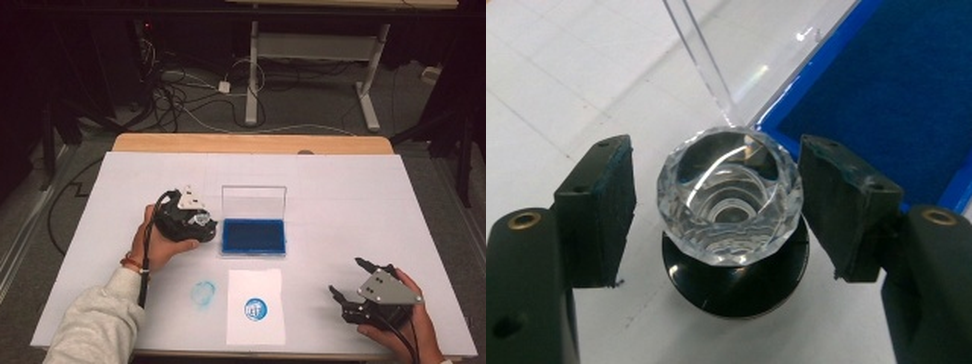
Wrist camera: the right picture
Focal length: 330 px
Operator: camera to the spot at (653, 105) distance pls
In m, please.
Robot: 0.17 m
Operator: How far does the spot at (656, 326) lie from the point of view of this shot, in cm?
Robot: 13 cm
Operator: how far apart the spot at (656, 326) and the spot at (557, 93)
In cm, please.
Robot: 14 cm
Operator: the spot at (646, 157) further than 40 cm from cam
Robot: nope
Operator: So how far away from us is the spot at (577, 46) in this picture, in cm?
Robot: 20 cm
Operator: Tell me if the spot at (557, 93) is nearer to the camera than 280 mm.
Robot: yep
